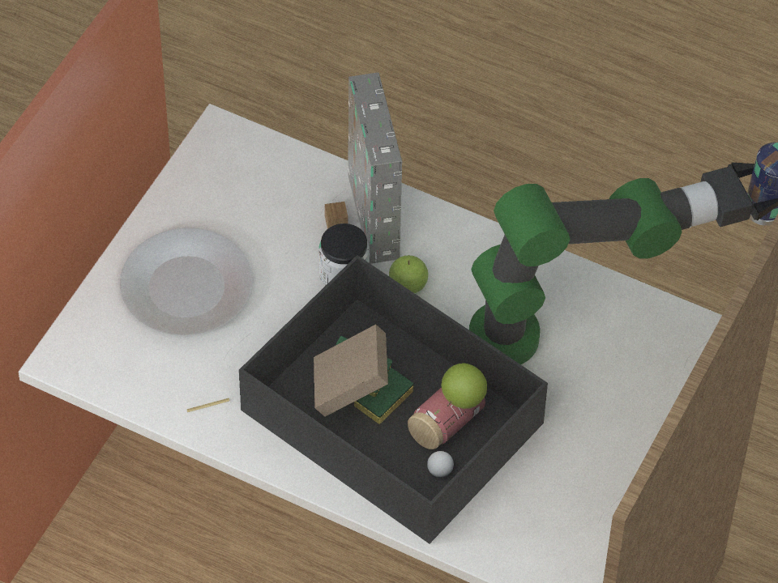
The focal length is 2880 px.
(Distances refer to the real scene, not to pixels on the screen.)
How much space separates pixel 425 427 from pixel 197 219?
615mm

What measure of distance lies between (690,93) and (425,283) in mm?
1478

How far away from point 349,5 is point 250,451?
6.006ft

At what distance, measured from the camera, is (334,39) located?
20.480 ft

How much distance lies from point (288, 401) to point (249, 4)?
1.744 meters

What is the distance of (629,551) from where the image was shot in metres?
4.363

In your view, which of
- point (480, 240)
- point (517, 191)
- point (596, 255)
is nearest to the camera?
point (517, 191)

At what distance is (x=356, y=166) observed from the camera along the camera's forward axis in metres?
4.891

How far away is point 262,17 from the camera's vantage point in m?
6.276

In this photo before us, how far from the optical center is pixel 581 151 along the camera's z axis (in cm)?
607.0

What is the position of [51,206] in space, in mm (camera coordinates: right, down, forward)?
(-576, -146, 4910)

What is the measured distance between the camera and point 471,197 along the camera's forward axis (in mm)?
5995

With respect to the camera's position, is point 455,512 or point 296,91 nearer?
point 455,512

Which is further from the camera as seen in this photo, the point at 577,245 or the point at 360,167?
the point at 577,245

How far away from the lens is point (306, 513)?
554.6 centimetres

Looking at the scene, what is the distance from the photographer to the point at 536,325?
15.800 feet

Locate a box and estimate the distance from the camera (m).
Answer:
(374,167), 4.710 m

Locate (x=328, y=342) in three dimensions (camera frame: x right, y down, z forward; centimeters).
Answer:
(-10.1, 8.5, 482.9)
